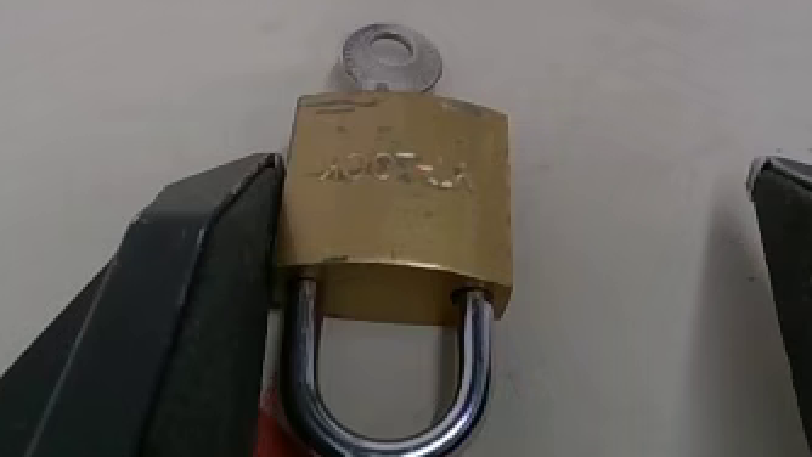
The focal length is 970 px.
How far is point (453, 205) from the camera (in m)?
0.09
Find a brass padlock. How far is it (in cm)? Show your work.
Pixel: (392, 234)
Opposite edges: (283, 284), (511, 284)
Apparent span = 511 − 283 = 228 px
Physical span ≈ 2.2 cm
Depth = focal length × physical span / apparent span = 970 × 2.2 / 228 = 9.4 cm
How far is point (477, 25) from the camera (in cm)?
11.7
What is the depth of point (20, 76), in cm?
10.7
